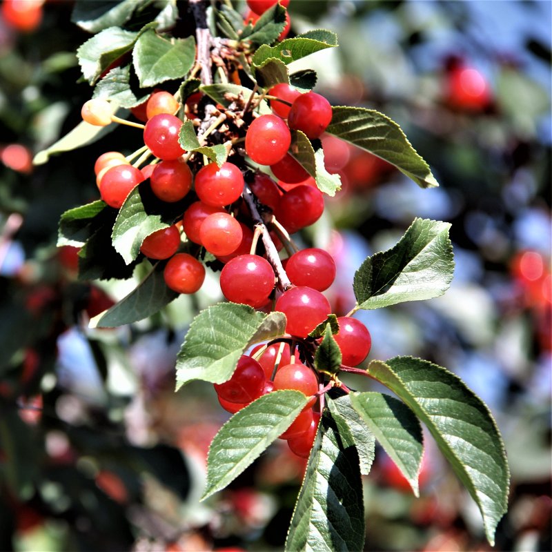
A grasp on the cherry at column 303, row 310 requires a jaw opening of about 0.015 metres.
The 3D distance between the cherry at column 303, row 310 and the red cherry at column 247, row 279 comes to 0.019 metres.
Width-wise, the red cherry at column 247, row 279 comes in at 0.016 metres.
